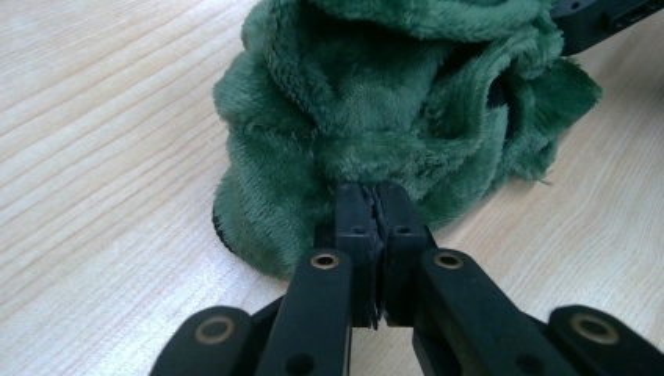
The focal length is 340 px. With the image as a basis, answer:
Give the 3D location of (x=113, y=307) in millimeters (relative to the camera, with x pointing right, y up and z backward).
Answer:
(-78, -42, -119)

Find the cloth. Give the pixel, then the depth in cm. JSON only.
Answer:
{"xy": [392, 101], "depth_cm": 11.5}

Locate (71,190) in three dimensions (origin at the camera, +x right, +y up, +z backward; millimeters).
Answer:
(-102, -1, -132)

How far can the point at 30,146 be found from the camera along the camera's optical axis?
13.6cm

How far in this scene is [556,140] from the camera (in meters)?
0.144

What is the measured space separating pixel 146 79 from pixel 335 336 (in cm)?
15.2

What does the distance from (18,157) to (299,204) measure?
0.119m

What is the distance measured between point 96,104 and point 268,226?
0.102 metres

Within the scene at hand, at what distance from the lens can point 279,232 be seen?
109mm

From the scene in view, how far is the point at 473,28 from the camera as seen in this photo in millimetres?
106

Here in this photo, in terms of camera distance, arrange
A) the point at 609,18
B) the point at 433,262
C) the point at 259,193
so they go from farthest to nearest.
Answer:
1. the point at 609,18
2. the point at 259,193
3. the point at 433,262

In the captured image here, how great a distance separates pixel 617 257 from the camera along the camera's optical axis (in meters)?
0.152

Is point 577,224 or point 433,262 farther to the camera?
point 577,224

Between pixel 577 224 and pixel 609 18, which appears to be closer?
pixel 609 18

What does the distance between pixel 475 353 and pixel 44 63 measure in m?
0.197

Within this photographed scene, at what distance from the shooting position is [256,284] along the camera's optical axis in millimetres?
129

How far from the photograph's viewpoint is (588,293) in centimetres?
14.4

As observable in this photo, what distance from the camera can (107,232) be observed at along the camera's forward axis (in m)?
0.128
